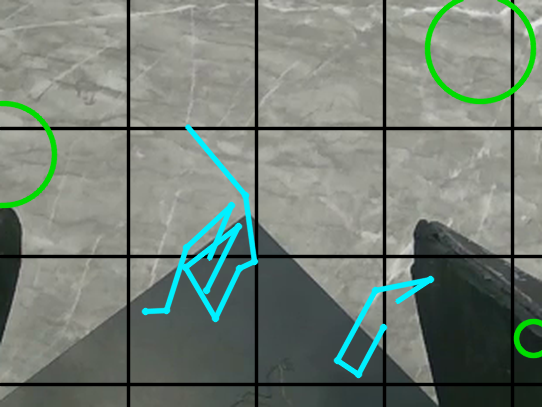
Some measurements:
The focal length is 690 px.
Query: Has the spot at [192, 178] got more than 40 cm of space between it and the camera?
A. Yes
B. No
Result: B. No
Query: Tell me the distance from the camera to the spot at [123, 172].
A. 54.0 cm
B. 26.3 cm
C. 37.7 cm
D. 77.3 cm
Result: B. 26.3 cm
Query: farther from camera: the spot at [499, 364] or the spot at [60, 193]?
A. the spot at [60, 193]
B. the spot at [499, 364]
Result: A. the spot at [60, 193]
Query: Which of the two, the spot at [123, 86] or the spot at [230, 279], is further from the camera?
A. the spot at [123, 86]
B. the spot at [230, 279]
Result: A. the spot at [123, 86]
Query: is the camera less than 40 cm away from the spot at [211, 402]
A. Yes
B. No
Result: A. Yes
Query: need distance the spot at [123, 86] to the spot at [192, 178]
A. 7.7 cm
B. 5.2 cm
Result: B. 5.2 cm
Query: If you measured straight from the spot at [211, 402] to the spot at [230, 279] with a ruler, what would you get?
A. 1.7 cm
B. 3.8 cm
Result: B. 3.8 cm
